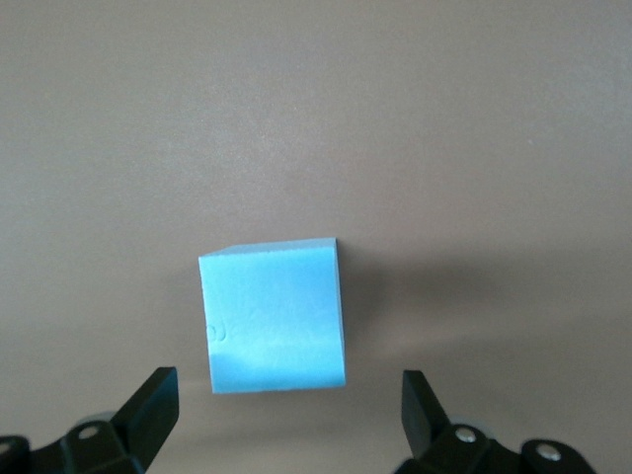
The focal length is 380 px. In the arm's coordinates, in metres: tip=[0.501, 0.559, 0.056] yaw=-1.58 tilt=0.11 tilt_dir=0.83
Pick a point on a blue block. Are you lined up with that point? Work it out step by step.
Blue block: pixel (274, 315)
Going straight down, the gripper lands at: (293, 377)
Error right in the picture ≈ -0.007 m
Error up in the picture ≈ 0.027 m
Picture right, in the arm's axes = (cos(yaw), sin(yaw)) = (cos(-1.58), sin(-1.58)) = (-0.009, -1.000)
Picture up, in the arm's axes = (-sin(yaw), cos(yaw)) = (1.000, -0.009)
Move = error right × picture right + error up × picture up = -0.007 × (-0.009, -1.000) + 0.027 × (1.000, -0.009) = (0.027, 0.007) m
Target = tip + move = (0.501, 0.559) + (0.027, 0.007) = (0.528, 0.566) m
Distance to move = √(0.027² + 0.007²) = 0.028 m
Lined up (within 0.02 m)? 0.028 ≥ 0.02, so no
